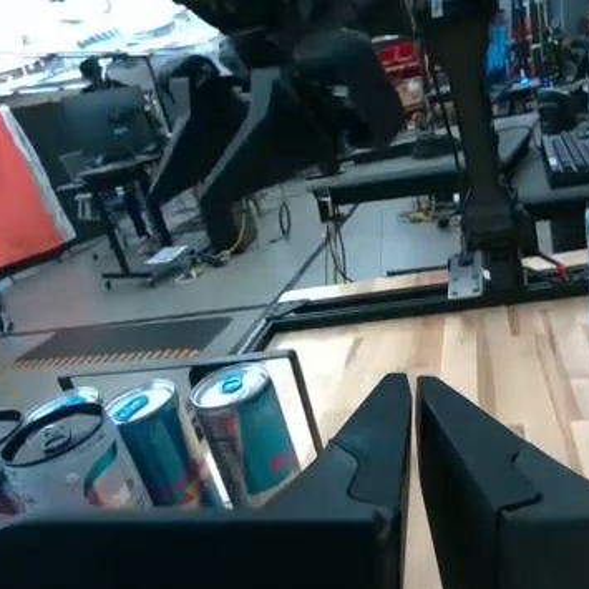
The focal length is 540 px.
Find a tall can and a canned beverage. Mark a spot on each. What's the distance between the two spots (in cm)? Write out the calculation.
Tall can: pixel (146, 408), depth ≈ 34.5 cm
Canned beverage: pixel (234, 395), depth ≈ 33.7 cm
Offset across the image ≈ 5.9 cm
Depth offset = 34.5 - 33.7 = 0.8 cm
Distance = √(offset across the image² + depth offset²) = √(5.9² + 0.8²) = 6.0 cm
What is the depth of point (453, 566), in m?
0.08
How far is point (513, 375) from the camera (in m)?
0.61
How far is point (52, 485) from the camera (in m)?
0.27
